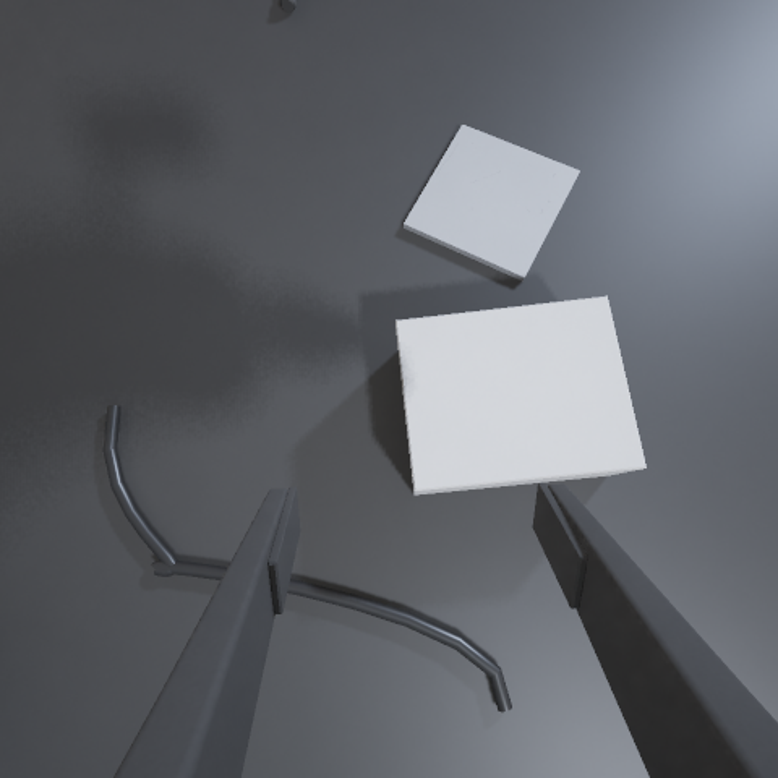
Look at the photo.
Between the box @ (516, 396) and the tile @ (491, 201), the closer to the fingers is the box.
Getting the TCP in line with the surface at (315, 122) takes 0.05 m left and 0.12 m up.
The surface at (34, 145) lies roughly 0.36 m from the fingertips.
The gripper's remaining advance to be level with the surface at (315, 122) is 0.25 m.
